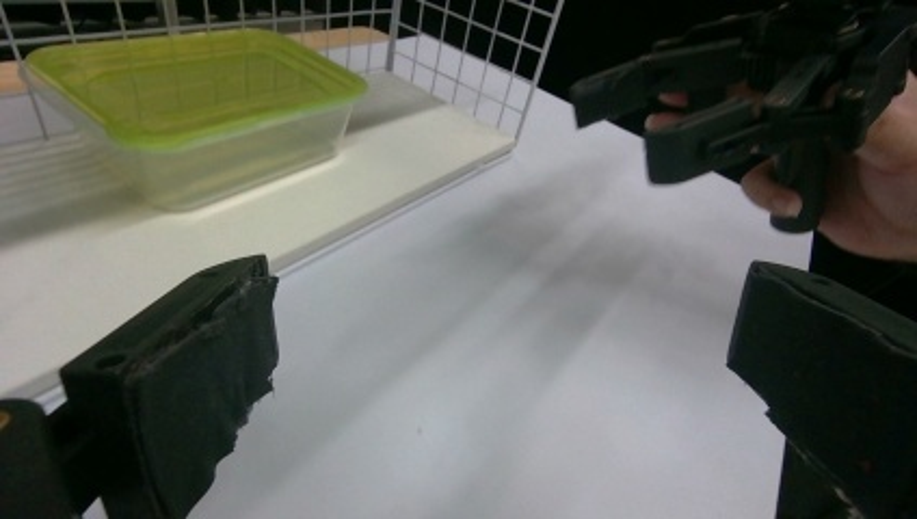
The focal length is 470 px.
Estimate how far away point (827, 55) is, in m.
0.188
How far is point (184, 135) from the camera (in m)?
0.212
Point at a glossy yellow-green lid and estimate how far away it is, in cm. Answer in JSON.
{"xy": [195, 83], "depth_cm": 30.9}
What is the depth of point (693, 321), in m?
0.299
